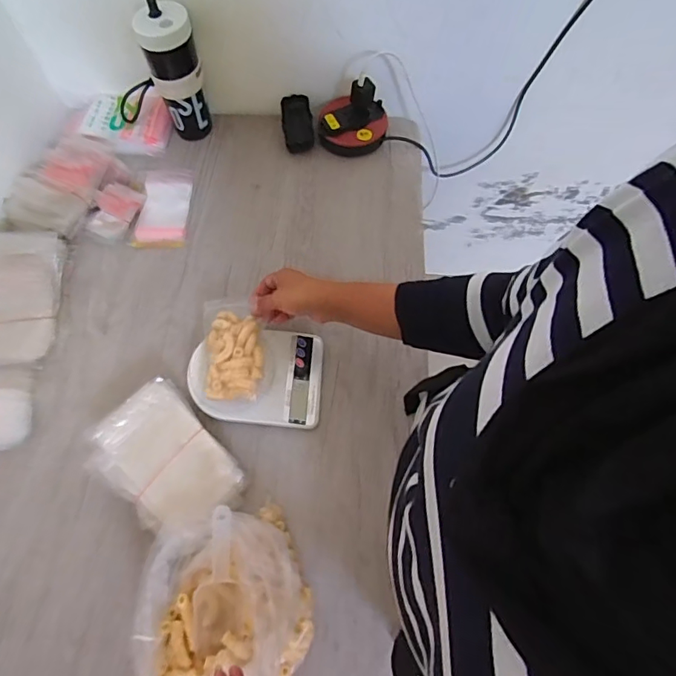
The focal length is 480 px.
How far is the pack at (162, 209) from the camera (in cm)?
82.9
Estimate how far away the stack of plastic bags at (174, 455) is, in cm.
61.5
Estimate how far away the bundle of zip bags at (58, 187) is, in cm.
81.3
